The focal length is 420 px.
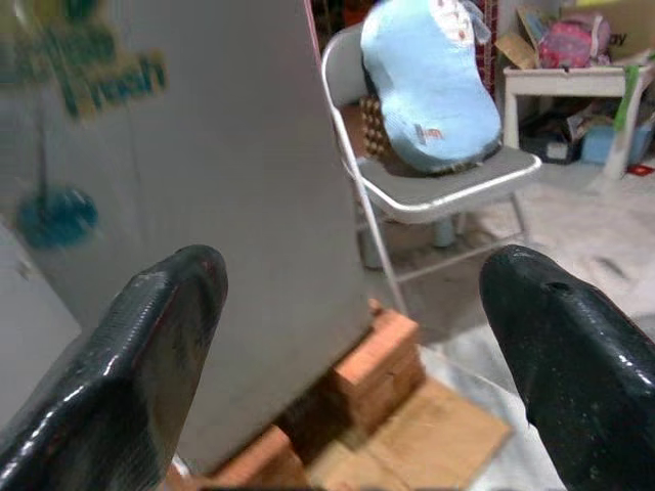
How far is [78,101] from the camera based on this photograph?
0.410m

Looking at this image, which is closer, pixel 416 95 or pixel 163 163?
pixel 163 163

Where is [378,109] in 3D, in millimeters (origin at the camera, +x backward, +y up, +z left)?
(-1057, 349, -122)

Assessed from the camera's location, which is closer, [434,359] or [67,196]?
[67,196]

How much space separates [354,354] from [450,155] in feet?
1.597

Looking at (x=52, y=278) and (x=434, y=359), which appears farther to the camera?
(x=434, y=359)

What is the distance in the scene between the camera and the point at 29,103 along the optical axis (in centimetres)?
38.5

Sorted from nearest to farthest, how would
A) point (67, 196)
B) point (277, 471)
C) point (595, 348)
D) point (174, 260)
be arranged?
point (595, 348), point (174, 260), point (67, 196), point (277, 471)

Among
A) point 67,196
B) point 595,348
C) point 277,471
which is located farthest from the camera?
point 277,471

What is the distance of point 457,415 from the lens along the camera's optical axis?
883 mm

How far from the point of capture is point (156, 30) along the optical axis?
0.436 m

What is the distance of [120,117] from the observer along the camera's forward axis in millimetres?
438

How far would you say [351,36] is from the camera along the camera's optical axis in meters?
0.988

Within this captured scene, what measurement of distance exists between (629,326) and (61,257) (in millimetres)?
507

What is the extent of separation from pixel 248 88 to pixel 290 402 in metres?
0.549

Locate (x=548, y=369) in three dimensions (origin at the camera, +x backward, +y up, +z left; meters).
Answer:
(-0.075, -0.022, -0.039)

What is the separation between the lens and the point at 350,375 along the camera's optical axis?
81.5cm

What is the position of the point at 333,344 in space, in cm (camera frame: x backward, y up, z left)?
(-80.9, -18.8, -0.6)

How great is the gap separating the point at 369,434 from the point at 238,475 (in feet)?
1.021

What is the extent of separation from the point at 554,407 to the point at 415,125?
3.077 ft

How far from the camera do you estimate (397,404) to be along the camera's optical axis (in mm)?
919

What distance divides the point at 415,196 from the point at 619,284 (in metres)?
0.639

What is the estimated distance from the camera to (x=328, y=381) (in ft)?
2.870
